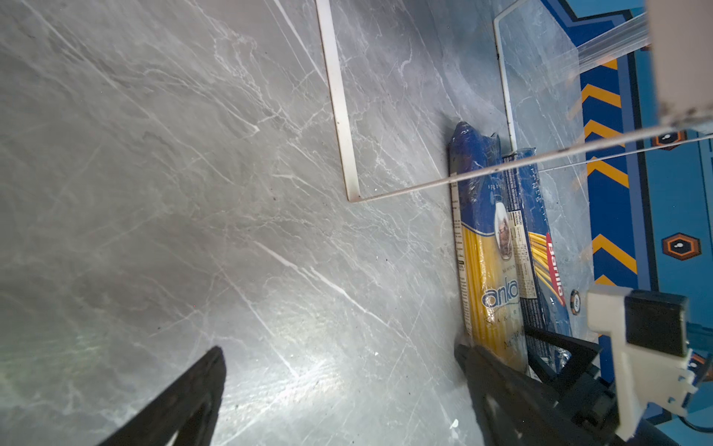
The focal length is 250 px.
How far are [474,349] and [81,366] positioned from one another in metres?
0.17

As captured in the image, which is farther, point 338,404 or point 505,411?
point 338,404

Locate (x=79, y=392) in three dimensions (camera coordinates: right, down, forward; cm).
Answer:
(-11.9, 7.2, 11.0)

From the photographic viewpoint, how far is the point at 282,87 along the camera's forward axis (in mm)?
171

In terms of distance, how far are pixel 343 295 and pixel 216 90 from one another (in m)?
0.15

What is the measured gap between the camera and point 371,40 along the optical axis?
22.0 cm

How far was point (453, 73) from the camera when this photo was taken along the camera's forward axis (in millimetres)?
286

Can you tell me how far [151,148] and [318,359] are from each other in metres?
0.16

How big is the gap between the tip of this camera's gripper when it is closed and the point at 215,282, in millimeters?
90

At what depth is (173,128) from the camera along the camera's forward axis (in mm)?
136

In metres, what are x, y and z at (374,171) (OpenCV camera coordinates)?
(0.021, -0.037, 0.211)

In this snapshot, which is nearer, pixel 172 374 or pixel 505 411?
pixel 505 411

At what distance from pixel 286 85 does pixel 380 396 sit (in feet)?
0.76

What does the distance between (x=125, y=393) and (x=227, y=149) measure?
0.12 metres

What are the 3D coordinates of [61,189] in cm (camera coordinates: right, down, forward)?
(-12.8, -1.2, 11.1)

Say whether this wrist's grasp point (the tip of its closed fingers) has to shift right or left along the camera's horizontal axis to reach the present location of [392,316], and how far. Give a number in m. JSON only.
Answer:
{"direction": "right", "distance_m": 0.037}

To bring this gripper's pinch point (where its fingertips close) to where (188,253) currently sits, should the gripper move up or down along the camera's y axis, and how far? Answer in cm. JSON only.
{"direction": "up", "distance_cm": 3.3}

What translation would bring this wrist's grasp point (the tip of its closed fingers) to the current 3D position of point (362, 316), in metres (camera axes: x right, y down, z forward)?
(0.010, 0.021, 0.100)

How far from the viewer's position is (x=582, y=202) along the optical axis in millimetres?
505

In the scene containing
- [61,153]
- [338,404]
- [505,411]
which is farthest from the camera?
[338,404]

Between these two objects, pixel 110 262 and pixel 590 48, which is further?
pixel 590 48

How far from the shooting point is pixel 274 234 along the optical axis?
0.531 ft

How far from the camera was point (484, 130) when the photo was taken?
31.5 centimetres

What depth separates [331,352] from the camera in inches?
7.02

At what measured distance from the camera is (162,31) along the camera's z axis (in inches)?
5.35

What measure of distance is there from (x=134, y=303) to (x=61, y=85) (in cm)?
10.0

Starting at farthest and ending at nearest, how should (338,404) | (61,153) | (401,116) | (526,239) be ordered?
1. (526,239)
2. (401,116)
3. (338,404)
4. (61,153)
